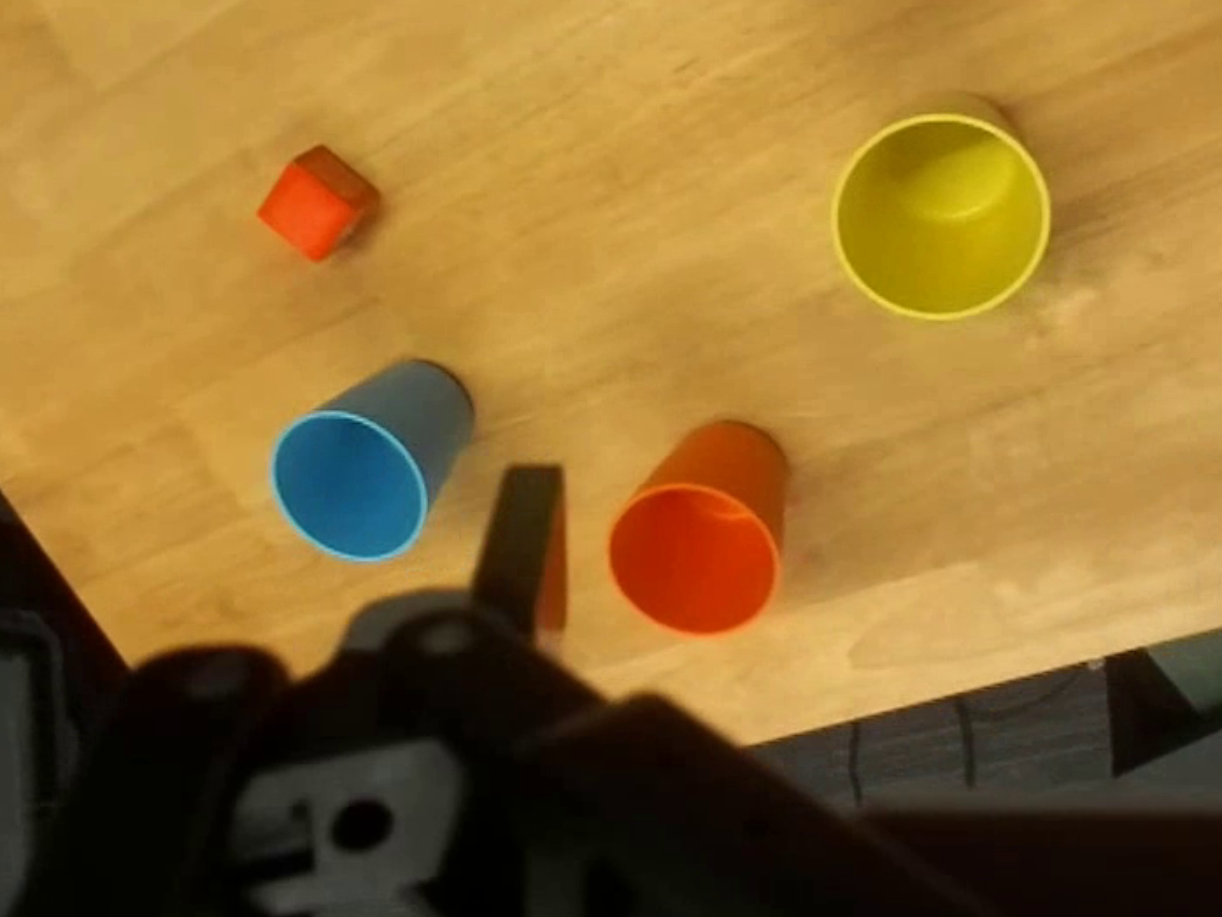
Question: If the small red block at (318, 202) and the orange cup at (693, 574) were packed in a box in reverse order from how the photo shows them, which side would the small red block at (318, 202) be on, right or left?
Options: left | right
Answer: right

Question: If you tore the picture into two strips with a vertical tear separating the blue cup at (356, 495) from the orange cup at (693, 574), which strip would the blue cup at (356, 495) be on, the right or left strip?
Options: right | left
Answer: left

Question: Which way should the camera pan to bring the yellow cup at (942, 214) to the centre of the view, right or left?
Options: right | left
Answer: right

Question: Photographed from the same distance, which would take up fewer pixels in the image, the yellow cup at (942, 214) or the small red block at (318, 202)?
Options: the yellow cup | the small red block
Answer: the small red block

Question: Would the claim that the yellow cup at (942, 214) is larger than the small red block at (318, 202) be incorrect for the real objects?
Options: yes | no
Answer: no

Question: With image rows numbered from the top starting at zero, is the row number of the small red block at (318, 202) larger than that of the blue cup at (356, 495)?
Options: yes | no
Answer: no

